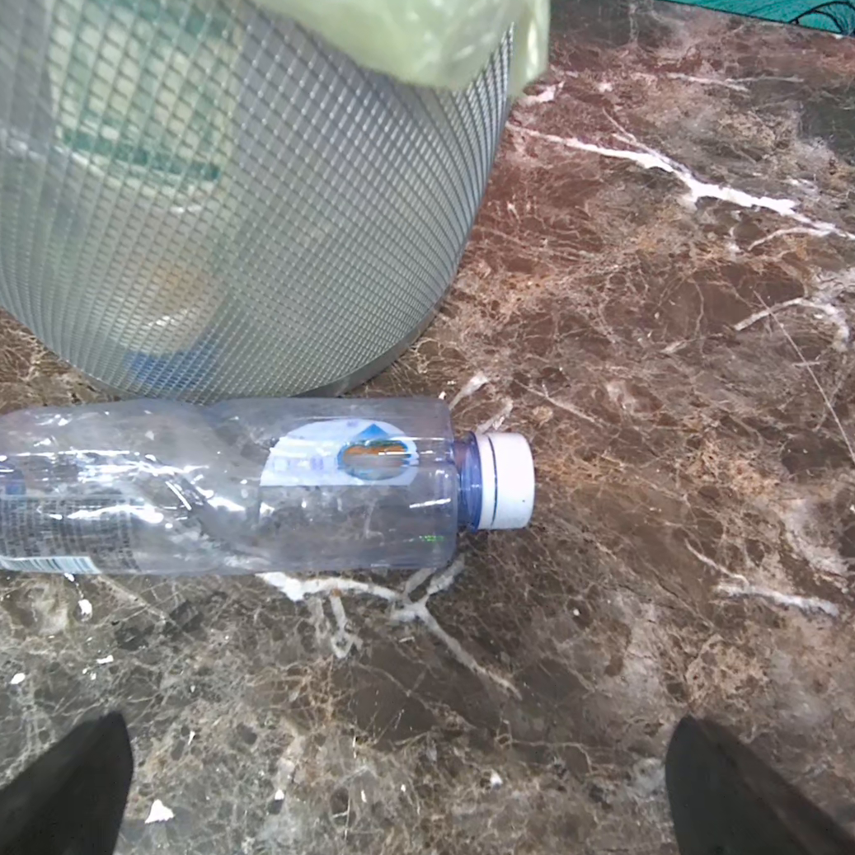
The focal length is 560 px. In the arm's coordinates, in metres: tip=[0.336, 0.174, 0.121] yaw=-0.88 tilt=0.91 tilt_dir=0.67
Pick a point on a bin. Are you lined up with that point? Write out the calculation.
Bin: at (123, 180)
Spot straight below the gripper: (379, 734)
Offset right in the image ≈ -0.056 m
Offset up in the image ≈ 0.102 m
Image right, in the arm's axes = (cos(yaw), sin(yaw)) = (cos(-0.88), sin(-0.88)) = (0.637, -0.771)
Image up, in the arm's axes = (-sin(yaw), cos(yaw)) = (0.771, 0.637)
Move = offset right × image right + offset up × image up = -0.056 × (0.637, -0.771) + 0.102 × (0.771, 0.637) = (0.043, 0.108) m
Goal = tip + move = (0.336, 0.174) + (0.043, 0.108) = (0.379, 0.282) m
Length of the move = √(0.043² + 0.108²) = 0.116 m
Lined up (within 0.02 m)? 0.116 ≥ 0.02, so no
